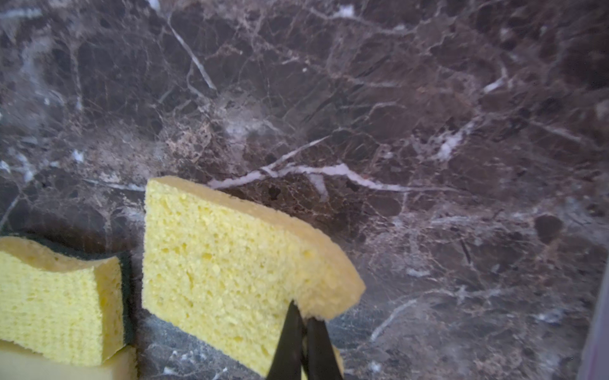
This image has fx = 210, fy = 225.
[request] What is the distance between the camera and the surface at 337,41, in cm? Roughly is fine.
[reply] approximately 13 cm
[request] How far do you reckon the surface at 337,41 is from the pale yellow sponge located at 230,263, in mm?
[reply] approximately 130 mm
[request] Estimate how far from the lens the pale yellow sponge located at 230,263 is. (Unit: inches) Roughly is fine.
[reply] approximately 4 in
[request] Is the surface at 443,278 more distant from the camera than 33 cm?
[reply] nope
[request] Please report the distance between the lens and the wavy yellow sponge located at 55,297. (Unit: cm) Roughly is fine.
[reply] approximately 14 cm
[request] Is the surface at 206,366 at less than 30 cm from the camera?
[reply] yep
